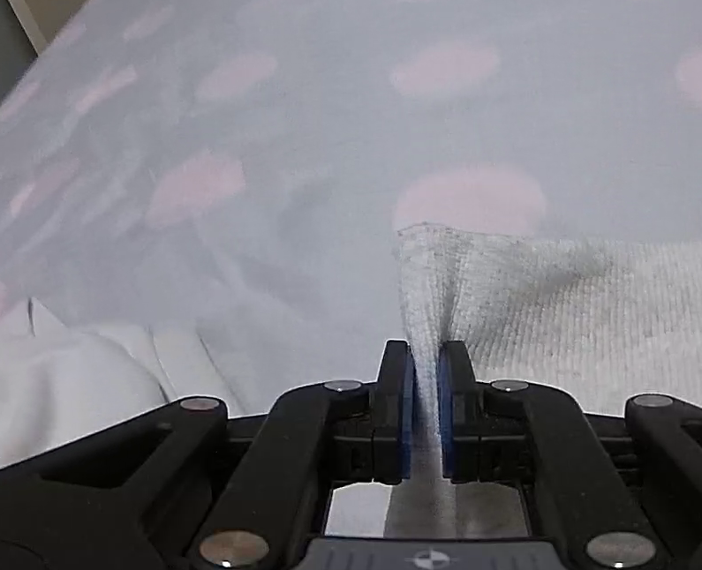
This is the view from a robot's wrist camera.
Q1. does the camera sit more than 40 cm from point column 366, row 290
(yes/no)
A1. No.

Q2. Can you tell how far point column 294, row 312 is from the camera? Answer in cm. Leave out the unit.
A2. 29.7

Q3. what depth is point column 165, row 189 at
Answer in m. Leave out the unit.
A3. 0.408

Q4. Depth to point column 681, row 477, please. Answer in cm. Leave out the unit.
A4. 7.3

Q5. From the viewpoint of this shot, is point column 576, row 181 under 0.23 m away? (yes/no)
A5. No.

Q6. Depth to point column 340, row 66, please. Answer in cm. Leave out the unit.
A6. 44.0

